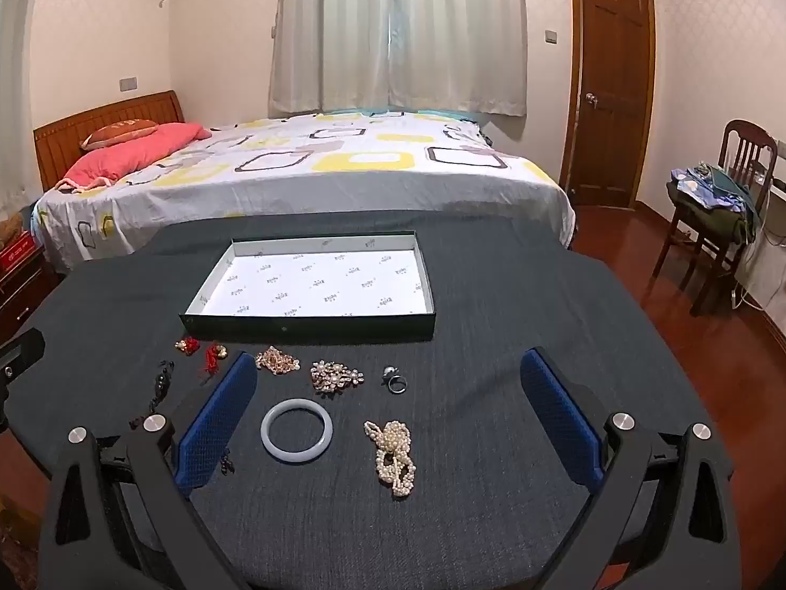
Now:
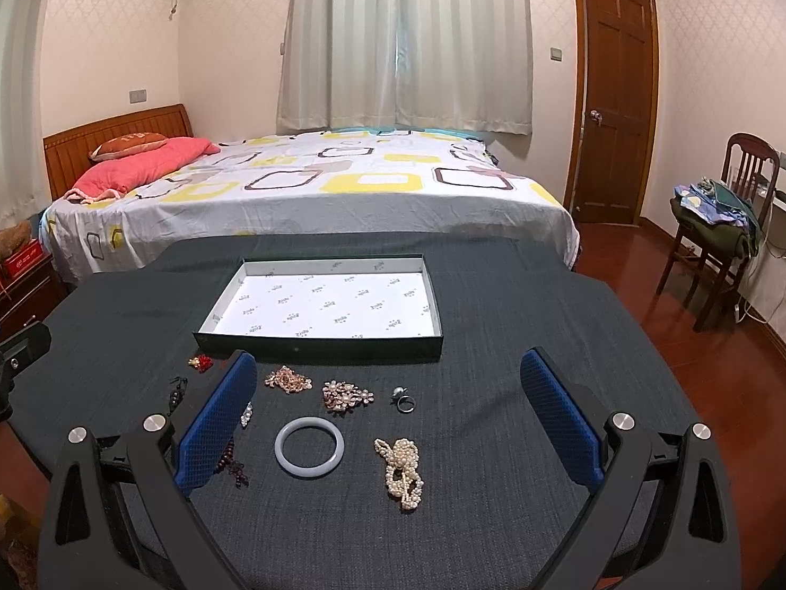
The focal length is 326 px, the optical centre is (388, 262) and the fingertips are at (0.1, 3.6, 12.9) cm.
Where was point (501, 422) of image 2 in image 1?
[499, 402]
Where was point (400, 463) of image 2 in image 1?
[391, 447]
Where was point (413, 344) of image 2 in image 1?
[405, 321]
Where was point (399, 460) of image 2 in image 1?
[390, 443]
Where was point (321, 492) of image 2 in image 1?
[309, 477]
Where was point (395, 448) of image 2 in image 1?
[386, 430]
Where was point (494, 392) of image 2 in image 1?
[490, 371]
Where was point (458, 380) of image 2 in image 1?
[452, 358]
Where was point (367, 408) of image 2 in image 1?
[357, 389]
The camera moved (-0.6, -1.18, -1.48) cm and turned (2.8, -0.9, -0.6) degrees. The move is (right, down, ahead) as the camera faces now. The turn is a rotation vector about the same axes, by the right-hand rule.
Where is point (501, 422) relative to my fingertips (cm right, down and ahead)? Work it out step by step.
In image 1: (499, 402)
Lens distortion: too large to triangulate
Depth ≈ 30.0 cm
Right of the camera ≈ 12.0 cm
Down from the camera ≈ 16.9 cm
From the fingertips = (right, down, depth) − fingertips = (12.0, 16.9, 30.0) − (0.1, 3.6, 12.9) = (11.9, 13.3, 17.1) cm
Would closing now pinch that exact spot? no
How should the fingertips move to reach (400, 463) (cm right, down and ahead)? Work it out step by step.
In image 1: (391, 447)
Lens distortion: too large to triangulate
Depth ≈ 25.2 cm
Right of the camera ≈ 1.0 cm
Down from the camera ≈ 17.9 cm
From the fingertips = (right, down, depth) − fingertips = (1.0, 17.9, 25.2) − (0.1, 3.6, 12.9) = (0.9, 14.3, 12.3) cm
Would closing now pinch that exact spot? no
